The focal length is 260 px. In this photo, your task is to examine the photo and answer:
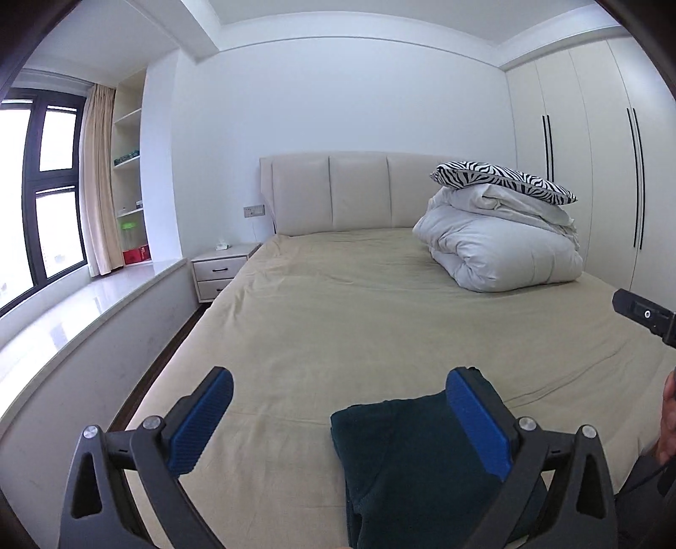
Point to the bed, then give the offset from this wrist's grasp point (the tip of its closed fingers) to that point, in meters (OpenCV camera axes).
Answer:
(338, 305), offset (0.001, 0.002, 0.584)

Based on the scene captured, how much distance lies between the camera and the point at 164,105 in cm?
123.1

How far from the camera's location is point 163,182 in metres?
1.47

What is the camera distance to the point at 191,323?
1.63 metres

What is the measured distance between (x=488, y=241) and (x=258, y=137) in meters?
1.84

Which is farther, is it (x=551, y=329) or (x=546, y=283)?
(x=546, y=283)

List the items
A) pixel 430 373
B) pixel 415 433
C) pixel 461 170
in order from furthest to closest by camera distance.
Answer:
pixel 461 170
pixel 430 373
pixel 415 433

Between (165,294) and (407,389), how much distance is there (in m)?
1.58

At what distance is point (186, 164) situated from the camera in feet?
5.11

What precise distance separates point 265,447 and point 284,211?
172.4cm

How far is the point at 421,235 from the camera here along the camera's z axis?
1.01m

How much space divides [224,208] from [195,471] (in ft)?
6.67

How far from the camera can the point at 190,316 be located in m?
1.68

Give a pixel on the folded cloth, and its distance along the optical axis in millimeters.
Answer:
(405, 464), 256 millimeters

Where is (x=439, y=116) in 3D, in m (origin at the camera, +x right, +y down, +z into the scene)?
(0.860, -1.491, 1.704)

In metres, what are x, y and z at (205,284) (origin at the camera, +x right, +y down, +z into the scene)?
(-0.994, -0.060, 1.745)

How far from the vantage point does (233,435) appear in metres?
0.31

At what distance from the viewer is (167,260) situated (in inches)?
63.62

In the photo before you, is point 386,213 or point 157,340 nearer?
point 157,340
